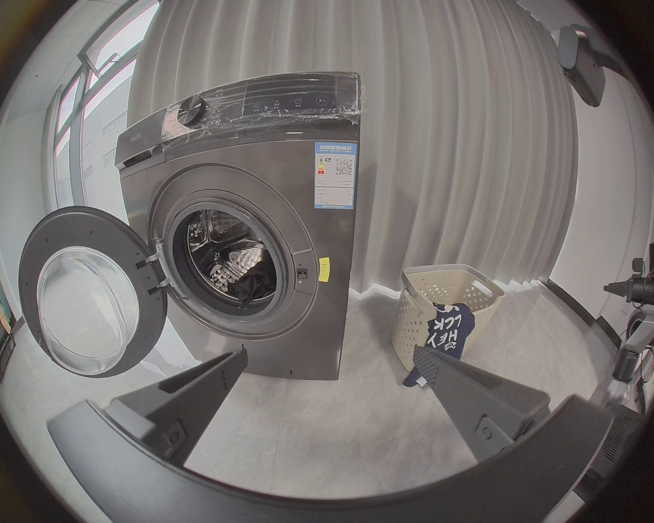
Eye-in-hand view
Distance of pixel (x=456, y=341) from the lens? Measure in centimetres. About 40.7 cm.
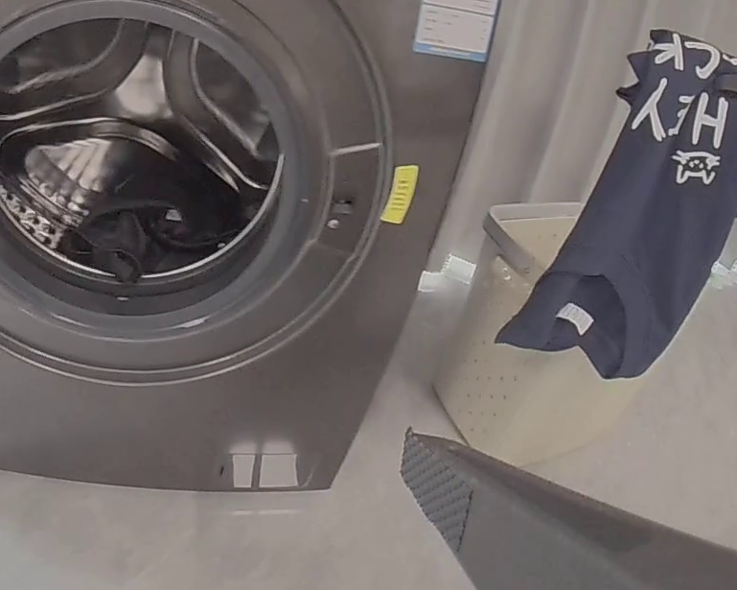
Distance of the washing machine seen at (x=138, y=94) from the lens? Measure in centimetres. About 55.7 cm.
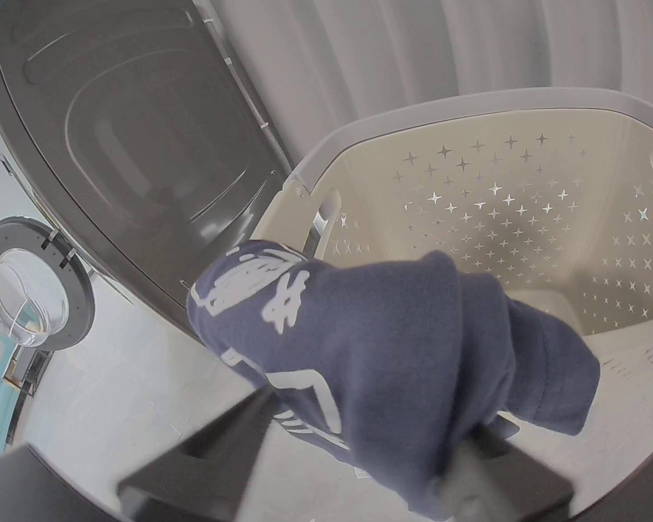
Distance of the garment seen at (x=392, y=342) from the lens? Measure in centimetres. About 5.3 cm.
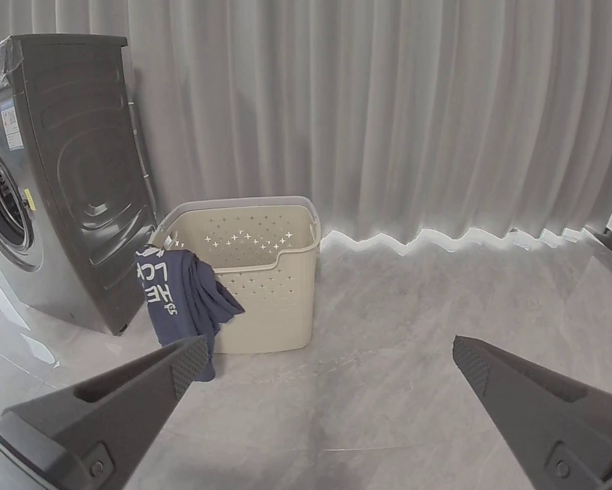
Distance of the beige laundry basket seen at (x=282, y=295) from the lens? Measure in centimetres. About 58.2 cm.
